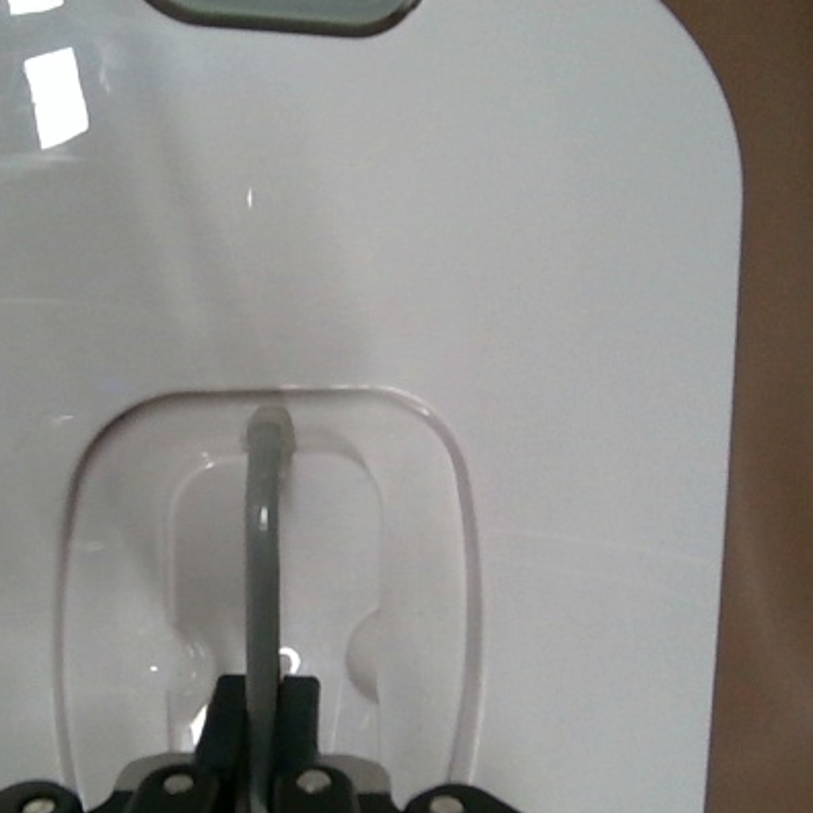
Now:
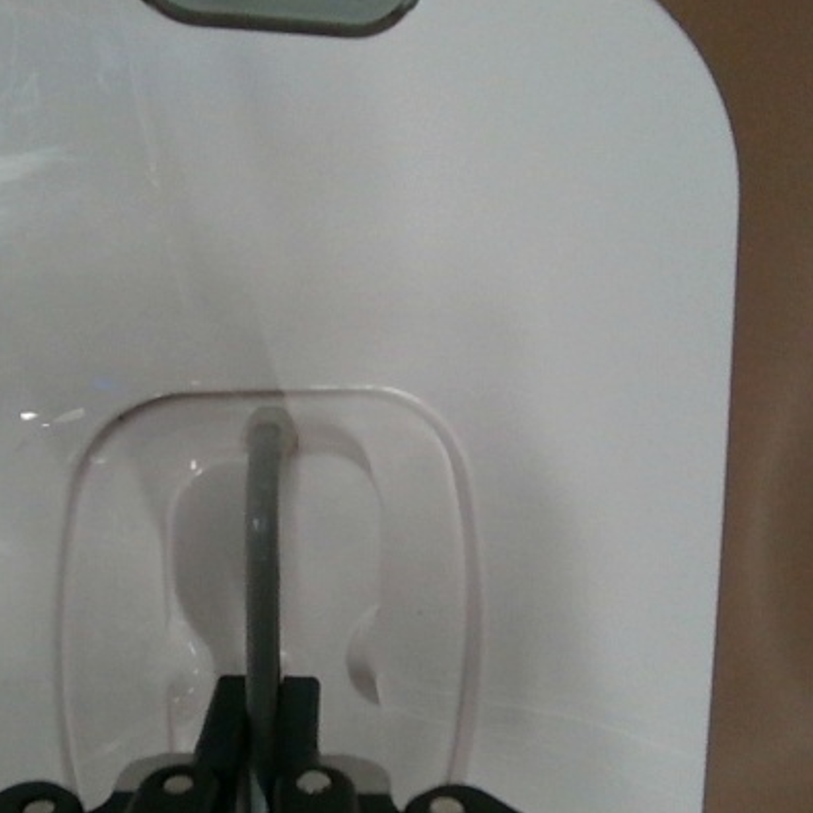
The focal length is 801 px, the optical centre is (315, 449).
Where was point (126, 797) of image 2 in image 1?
on the gripper
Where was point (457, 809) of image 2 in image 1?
on the gripper
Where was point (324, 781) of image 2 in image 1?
on the gripper
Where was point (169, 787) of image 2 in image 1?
on the gripper
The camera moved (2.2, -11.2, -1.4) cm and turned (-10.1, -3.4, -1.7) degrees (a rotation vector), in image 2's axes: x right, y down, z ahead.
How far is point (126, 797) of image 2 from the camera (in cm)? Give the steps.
Same point in image 1: it moves with the camera, so can't triangulate
Depth by eye ≈ 12.1 cm
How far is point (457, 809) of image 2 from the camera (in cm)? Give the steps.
Same point in image 1: it moves with the camera, so can't triangulate
Depth by eye ≈ 10.9 cm
